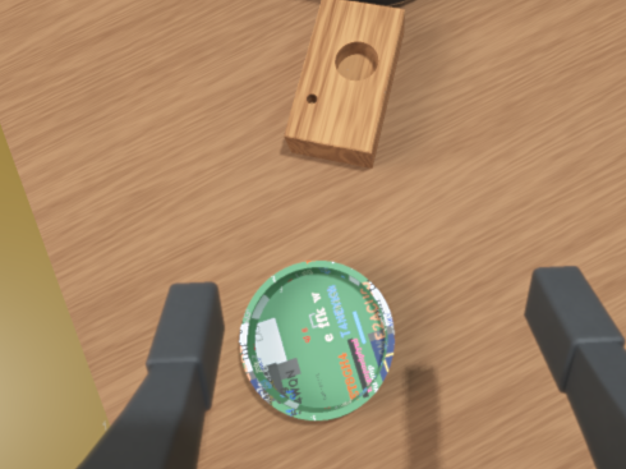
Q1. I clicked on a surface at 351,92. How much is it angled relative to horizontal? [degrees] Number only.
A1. 0

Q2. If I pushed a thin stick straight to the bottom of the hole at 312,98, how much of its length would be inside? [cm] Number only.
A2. 0.7

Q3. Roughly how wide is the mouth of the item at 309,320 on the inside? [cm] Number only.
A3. 5.2

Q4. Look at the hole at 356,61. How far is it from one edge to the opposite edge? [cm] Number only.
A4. 1.8

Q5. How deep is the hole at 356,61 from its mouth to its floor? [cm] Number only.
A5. 1.0

